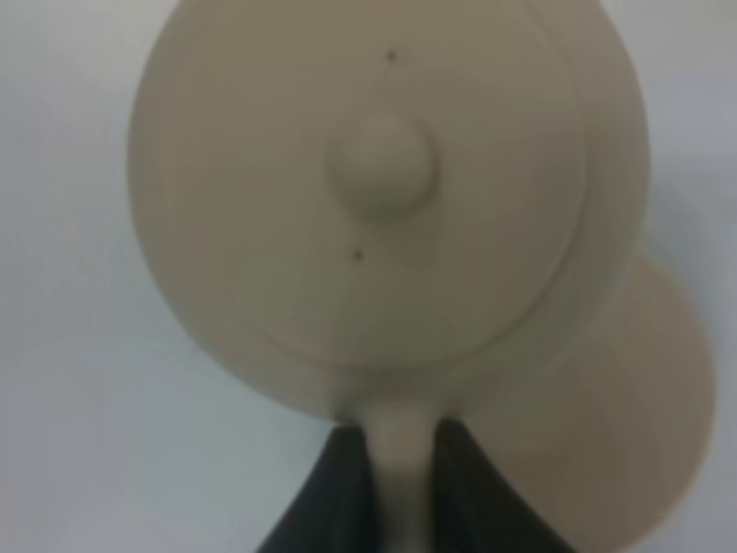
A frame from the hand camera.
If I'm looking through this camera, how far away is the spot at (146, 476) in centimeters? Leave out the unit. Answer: 21.9
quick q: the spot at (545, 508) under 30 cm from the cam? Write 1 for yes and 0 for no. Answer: 1
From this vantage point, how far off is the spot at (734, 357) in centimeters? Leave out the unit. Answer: 21.5
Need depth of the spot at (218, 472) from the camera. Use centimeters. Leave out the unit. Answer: 22.0
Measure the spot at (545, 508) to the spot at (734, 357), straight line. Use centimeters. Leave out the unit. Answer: 7.6
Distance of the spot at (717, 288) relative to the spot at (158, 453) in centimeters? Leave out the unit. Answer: 17.8
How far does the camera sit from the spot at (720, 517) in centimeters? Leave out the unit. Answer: 21.2
